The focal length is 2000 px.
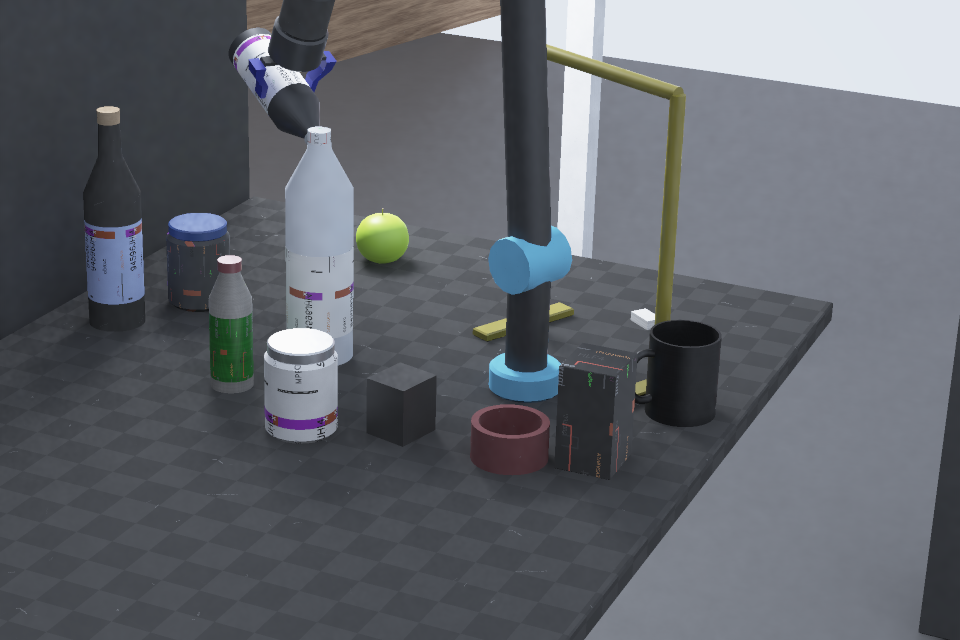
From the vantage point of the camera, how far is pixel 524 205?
2.461 m

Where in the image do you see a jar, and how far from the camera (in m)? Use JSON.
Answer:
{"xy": [301, 386], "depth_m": 2.378}

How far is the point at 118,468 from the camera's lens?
7.676 ft

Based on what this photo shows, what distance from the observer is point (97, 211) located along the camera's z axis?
8.691 feet

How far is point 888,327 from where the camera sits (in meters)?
4.966

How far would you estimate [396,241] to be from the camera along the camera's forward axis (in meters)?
2.943

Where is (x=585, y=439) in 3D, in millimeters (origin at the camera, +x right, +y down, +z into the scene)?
(123, 140, 2341)

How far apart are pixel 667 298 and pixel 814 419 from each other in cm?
200.9

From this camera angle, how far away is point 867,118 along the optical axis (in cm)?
663.6

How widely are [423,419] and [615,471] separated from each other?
0.246 metres

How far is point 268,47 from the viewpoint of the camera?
8.903 feet

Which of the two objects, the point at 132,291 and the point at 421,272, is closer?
the point at 132,291

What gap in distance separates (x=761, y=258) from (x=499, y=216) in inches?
29.79

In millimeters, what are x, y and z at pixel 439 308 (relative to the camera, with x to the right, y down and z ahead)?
(-57, -16, 2823)

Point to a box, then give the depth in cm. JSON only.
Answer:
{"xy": [595, 410], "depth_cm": 232.2}

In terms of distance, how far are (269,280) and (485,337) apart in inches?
14.72

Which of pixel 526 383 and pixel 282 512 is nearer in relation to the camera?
pixel 282 512

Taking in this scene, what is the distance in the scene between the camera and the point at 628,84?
2489mm
